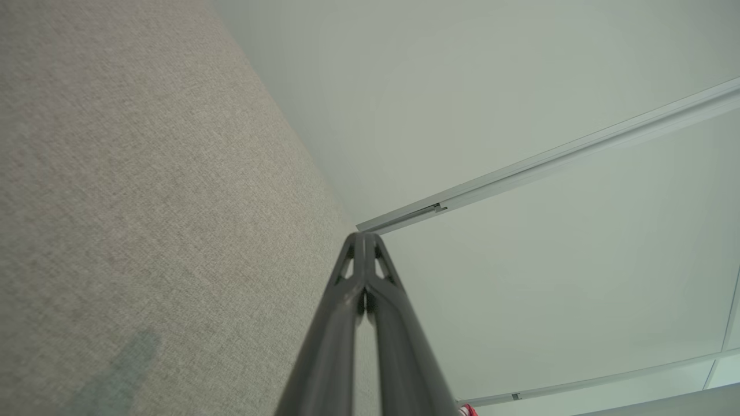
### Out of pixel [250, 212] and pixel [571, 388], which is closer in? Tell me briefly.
Pixel [250, 212].

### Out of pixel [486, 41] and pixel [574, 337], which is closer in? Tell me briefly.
Pixel [486, 41].

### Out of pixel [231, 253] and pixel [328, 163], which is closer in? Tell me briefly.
Pixel [231, 253].

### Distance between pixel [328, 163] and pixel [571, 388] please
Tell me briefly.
Approximately 48.7 inches.

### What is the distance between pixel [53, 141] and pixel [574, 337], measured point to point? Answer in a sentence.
It's about 49.8 inches.

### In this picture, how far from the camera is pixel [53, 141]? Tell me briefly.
Depth: 5.0 inches.

